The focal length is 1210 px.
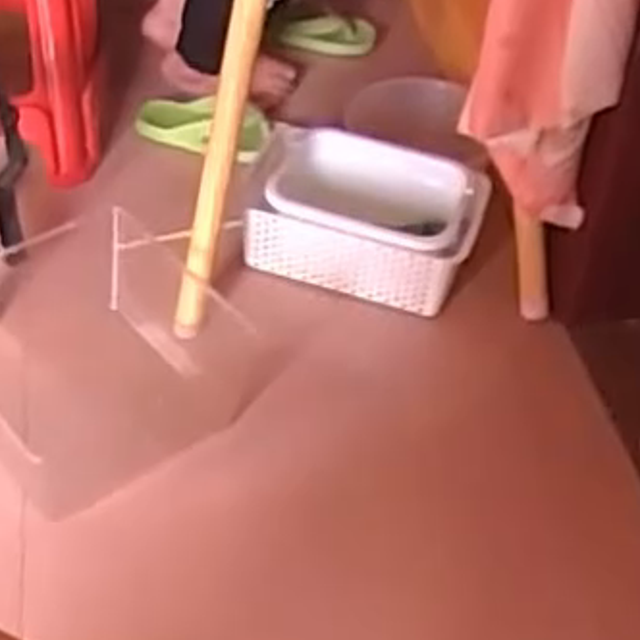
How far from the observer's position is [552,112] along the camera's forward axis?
1.351m

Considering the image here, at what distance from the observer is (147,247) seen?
161.2 centimetres

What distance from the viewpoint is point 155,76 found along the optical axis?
187.6cm

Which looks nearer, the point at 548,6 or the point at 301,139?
the point at 548,6

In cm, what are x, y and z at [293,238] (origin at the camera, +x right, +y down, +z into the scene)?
(-3.5, -10.9, 160.0)

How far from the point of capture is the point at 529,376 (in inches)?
63.47

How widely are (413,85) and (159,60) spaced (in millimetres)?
404

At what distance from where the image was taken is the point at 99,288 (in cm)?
154.9

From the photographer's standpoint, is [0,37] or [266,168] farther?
[0,37]

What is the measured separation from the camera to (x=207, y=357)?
1538mm

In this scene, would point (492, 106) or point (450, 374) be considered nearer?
point (492, 106)

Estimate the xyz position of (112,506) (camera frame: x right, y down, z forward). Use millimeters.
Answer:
(-236, 211, 1381)

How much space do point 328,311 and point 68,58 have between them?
0.518 m

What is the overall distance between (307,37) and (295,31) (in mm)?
23

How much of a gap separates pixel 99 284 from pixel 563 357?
614mm

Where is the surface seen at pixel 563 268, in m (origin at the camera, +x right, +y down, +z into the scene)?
(0.311, -0.067, 1.580)

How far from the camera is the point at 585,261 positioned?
155.5 cm

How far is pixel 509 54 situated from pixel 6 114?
0.574 meters

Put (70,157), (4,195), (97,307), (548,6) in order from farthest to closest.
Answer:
(70,157)
(97,307)
(4,195)
(548,6)

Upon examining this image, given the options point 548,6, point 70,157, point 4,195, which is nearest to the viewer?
point 548,6

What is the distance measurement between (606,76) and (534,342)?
17.75 inches

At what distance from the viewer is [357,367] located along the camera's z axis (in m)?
1.614

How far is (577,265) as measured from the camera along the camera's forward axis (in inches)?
61.78
